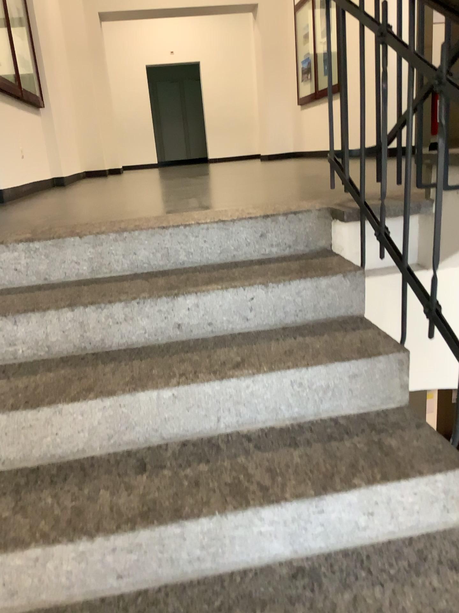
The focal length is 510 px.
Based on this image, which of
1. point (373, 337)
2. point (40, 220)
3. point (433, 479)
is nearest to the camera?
point (433, 479)

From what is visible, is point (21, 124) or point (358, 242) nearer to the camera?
point (358, 242)

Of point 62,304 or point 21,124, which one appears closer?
point 62,304

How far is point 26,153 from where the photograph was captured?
4145 millimetres

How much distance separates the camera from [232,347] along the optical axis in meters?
1.51

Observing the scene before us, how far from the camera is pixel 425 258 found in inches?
77.5

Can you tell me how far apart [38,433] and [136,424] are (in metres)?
0.25

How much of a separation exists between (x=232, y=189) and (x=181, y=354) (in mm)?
1823

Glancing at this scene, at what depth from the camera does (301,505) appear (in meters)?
1.10

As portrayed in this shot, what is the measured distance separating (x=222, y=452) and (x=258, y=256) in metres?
0.79

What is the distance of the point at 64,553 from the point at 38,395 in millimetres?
403

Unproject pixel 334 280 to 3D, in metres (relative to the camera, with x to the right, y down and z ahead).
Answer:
(0.34, -0.06, 1.61)

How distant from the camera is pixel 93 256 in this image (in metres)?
1.78

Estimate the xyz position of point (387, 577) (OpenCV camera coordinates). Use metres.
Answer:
(0.33, 0.58, 1.06)

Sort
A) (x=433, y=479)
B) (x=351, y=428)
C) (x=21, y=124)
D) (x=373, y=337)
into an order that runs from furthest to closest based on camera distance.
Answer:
(x=21, y=124), (x=373, y=337), (x=351, y=428), (x=433, y=479)

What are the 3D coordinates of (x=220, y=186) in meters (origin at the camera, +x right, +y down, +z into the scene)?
(-0.05, -0.68, 3.06)

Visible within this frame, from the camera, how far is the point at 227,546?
1104 millimetres

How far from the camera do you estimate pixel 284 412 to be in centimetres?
136

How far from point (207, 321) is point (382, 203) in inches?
26.1

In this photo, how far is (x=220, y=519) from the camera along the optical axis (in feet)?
3.56

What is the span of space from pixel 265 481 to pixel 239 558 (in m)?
0.17

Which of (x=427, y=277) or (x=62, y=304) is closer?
(x=62, y=304)

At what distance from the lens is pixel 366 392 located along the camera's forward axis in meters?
1.40
